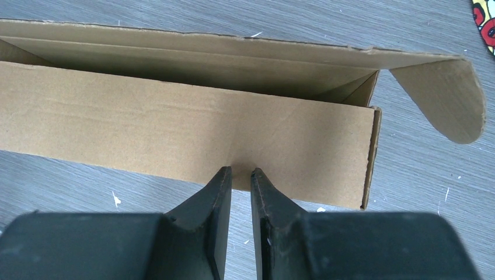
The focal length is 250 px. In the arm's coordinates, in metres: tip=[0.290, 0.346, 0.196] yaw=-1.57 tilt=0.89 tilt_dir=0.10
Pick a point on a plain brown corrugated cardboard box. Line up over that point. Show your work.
Plain brown corrugated cardboard box: at (172, 118)
Going straight down, the gripper lands at: (239, 173)
Error right in the picture ≈ -0.041 m
Error up in the picture ≈ 0.033 m
Picture right, in the arm's axes = (cos(yaw), sin(yaw)) = (cos(-1.57), sin(-1.57)) = (0.001, -1.000)
Picture up, in the arm's axes = (-sin(yaw), cos(yaw)) = (1.000, 0.001)
Move = error right · picture right + error up · picture up = -0.041 · (0.001, -1.000) + 0.033 · (1.000, 0.001) = (0.033, 0.041) m
Target = tip + move = (0.290, 0.346) + (0.033, 0.041) = (0.323, 0.387) m
Distance to move = √(0.033² + 0.041²) = 0.053 m
Lined up before the move (within 0.02 m)? 0.053 ≥ 0.02, so no
